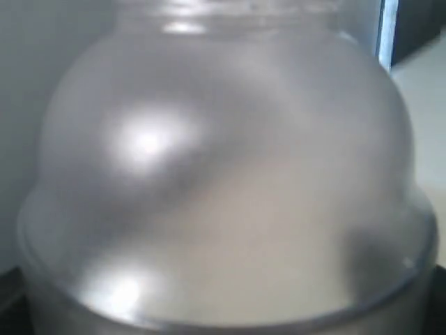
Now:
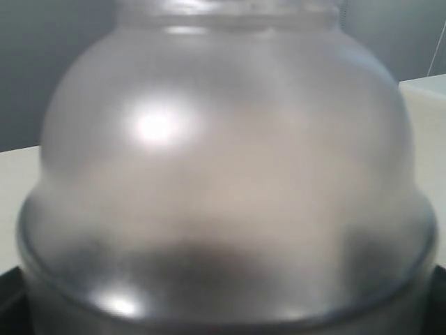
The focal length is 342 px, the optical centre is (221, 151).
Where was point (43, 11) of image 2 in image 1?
out of view
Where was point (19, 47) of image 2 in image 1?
out of view
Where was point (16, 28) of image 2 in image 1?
out of view
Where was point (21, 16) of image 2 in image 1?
out of view
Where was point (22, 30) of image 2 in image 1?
out of view
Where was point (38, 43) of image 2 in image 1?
out of view
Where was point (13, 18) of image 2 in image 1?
out of view
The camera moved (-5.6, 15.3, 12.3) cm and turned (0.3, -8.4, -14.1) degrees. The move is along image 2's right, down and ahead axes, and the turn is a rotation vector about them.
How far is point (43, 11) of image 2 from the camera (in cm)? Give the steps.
Same point in image 1: out of view, so can't triangulate
Depth by eye ≈ 64.2 cm
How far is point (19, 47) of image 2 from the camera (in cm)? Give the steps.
Same point in image 1: out of view, so can't triangulate
Depth by eye ≈ 64.9 cm
